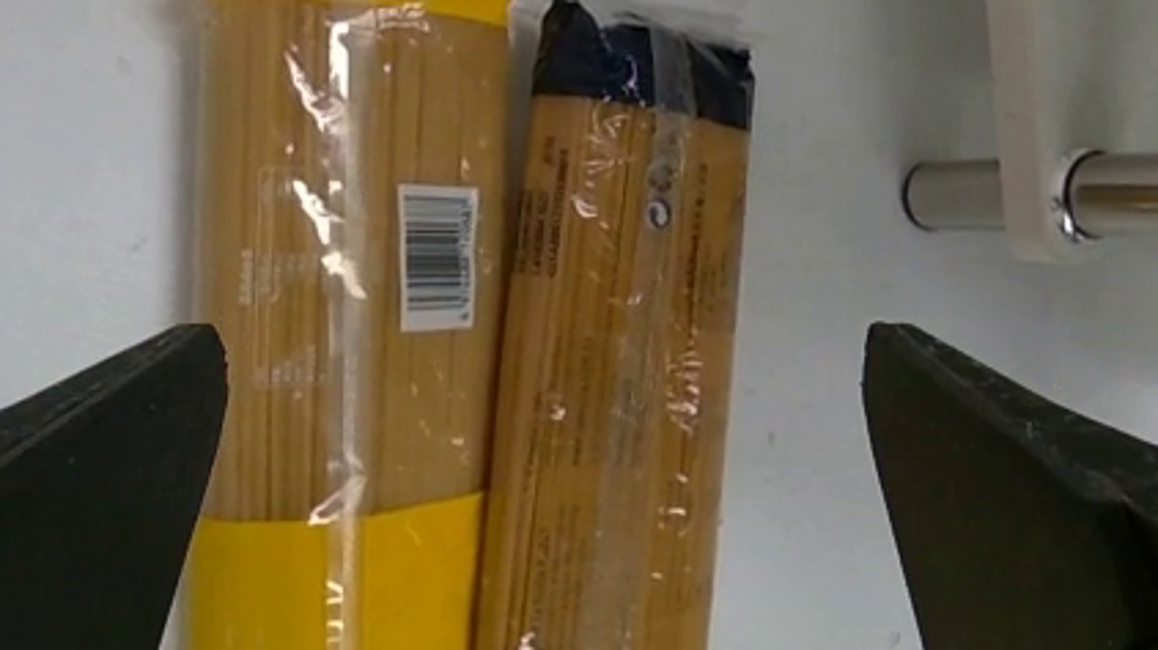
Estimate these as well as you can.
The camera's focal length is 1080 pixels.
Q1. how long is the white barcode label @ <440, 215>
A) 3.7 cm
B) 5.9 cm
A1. A)

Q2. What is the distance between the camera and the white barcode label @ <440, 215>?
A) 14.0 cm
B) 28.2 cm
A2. B)

